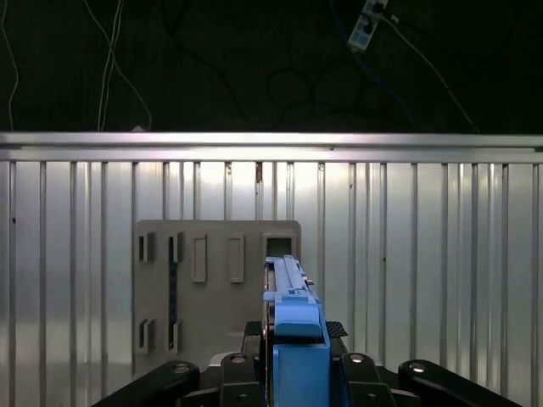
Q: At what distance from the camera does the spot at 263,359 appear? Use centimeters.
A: It's roughly 12.9 cm from the lens.
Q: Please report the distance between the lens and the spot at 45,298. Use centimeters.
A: Maybe 43.3 cm.
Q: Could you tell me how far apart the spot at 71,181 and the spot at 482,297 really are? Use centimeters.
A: ~55.5 cm
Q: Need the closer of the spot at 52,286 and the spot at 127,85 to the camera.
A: The spot at 52,286, I think.
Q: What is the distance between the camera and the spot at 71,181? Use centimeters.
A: It's 43.5 cm away.
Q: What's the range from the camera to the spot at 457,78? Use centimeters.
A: I'd say 126.0 cm.
